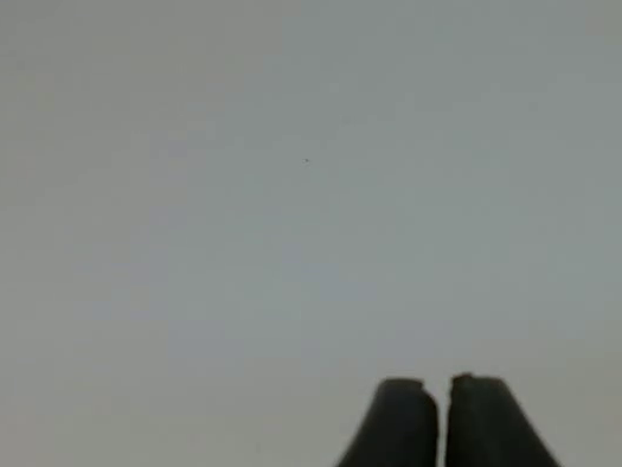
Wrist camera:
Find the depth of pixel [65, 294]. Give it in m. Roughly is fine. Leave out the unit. 0.37
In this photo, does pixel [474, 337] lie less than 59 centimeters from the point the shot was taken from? yes
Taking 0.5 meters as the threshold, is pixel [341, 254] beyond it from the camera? no
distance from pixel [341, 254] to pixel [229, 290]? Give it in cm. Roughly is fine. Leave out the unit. 4
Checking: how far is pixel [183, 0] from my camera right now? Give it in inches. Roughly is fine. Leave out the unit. 20
